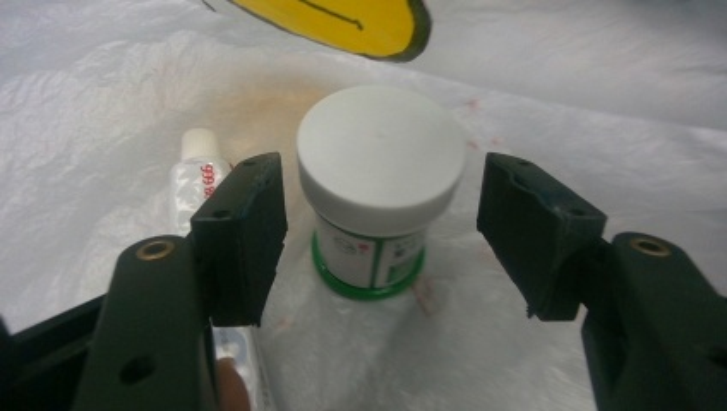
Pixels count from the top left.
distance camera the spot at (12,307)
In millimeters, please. 109 millimeters
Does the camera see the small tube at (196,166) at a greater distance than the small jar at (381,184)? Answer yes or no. Yes
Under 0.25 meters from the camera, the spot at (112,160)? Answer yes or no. Yes
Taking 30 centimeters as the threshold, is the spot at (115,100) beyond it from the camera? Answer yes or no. No
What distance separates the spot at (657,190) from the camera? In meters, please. 0.156 meters
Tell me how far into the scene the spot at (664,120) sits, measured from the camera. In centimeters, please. 18.4 centimeters
